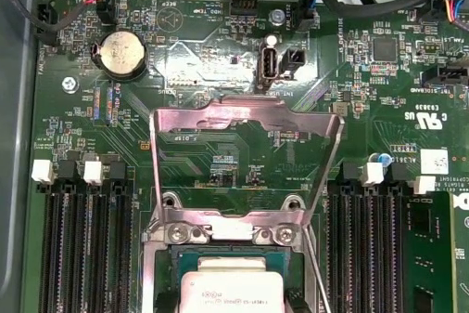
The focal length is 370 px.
### the chip at [384, 45], width
No need to be exact.
1 centimetre

### Depth of the chip at [384, 45] from the viewer? No need to be exact.
17 centimetres

